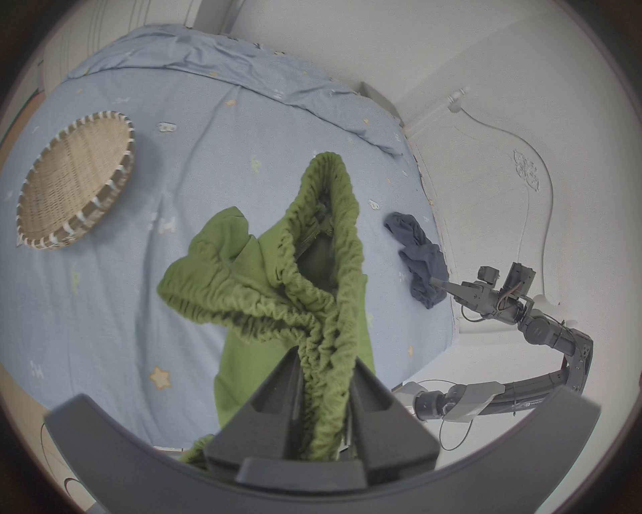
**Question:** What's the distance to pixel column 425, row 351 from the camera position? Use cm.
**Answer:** 51.5

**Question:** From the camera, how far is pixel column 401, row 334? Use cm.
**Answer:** 46.2

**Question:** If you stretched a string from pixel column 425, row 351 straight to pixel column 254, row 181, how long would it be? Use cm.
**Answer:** 73.8

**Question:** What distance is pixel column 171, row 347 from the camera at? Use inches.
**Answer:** 7.5

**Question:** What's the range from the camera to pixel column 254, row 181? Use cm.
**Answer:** 33.5

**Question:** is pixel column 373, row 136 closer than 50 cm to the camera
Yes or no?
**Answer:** no

